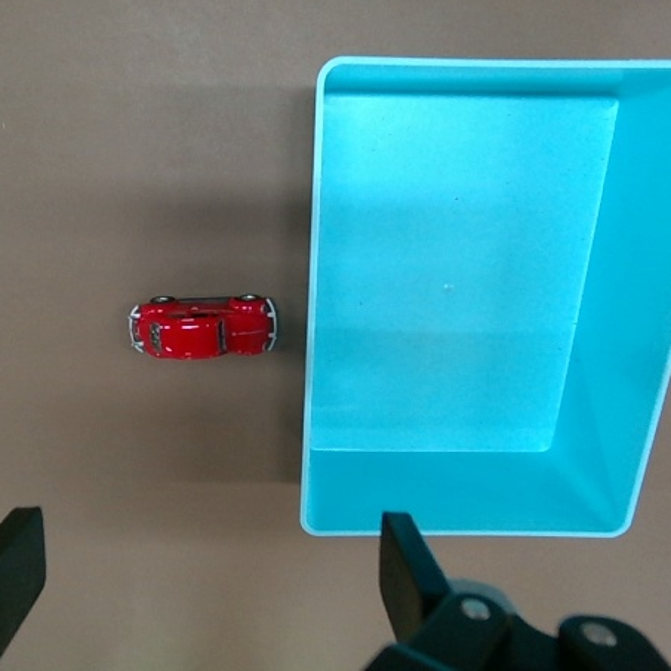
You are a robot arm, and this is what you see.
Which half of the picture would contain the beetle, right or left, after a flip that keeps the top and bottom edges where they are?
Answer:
right
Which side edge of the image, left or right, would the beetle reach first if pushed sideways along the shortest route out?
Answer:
left
